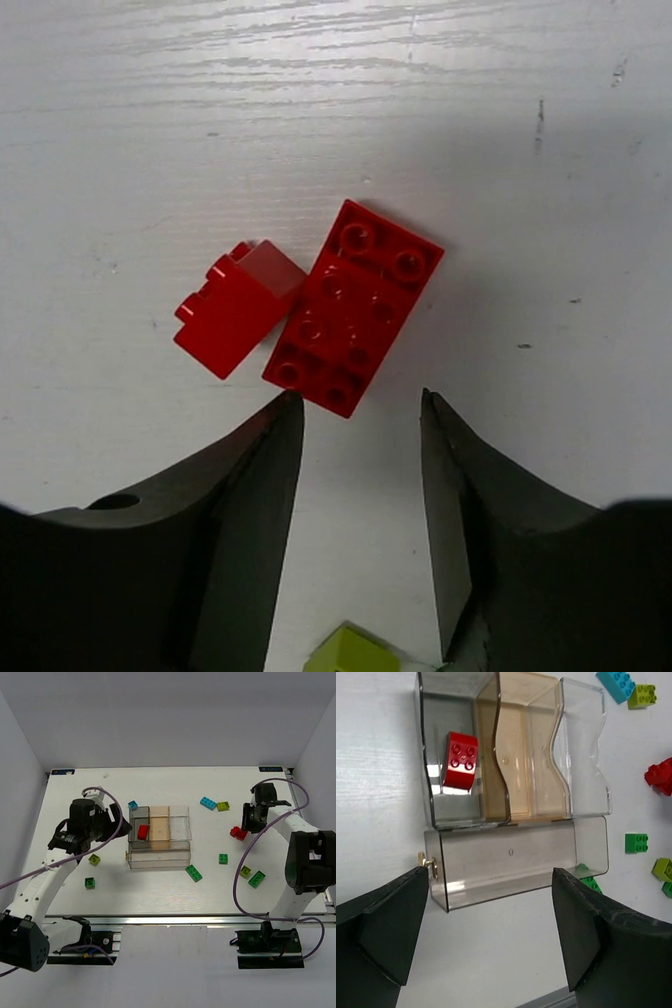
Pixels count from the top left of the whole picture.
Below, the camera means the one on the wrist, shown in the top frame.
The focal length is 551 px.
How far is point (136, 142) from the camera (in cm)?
16.7
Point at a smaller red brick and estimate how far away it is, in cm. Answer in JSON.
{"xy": [231, 311], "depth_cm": 15.4}
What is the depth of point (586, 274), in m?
0.174
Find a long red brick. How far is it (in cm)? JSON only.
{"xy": [354, 309], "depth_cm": 16.3}
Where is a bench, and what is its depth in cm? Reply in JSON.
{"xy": [636, 169], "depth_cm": 16.1}
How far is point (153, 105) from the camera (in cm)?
16.2
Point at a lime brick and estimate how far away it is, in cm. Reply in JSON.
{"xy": [349, 647], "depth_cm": 22.9}
